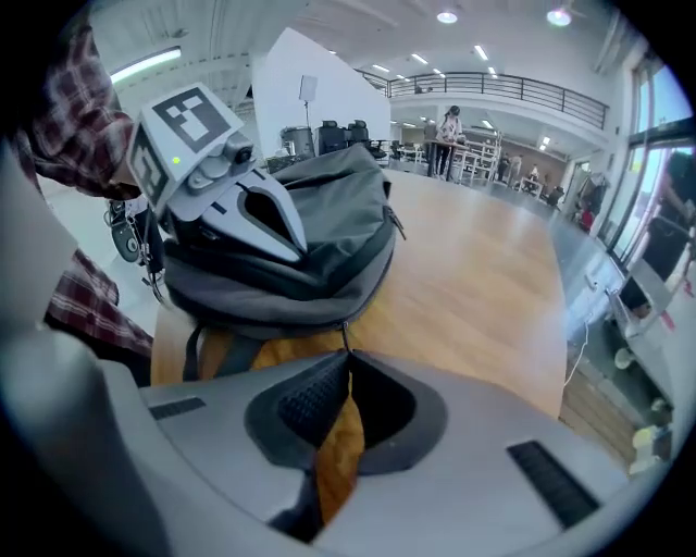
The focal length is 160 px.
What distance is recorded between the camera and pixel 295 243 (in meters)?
0.17

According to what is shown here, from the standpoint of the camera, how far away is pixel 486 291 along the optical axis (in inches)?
6.81

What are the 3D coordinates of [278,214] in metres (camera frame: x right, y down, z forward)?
(-0.081, -0.064, 0.169)

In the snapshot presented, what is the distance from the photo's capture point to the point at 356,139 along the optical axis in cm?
291.5

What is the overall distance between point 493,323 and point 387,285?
0.416 feet

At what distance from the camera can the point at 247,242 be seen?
0.13m

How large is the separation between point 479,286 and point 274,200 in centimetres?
26.8

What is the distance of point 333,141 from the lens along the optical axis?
280.3 centimetres

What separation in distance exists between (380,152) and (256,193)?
3.85 metres

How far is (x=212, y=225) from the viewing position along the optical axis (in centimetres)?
10.9

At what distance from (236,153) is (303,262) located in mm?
126

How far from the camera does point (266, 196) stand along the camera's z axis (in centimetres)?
15.8

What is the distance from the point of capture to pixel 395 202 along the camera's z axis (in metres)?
0.42

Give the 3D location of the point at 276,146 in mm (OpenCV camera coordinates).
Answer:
(-1395, -2351, 2464)

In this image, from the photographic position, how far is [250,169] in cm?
14.4

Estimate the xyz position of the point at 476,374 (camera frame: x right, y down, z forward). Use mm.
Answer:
(112, 92, 111)
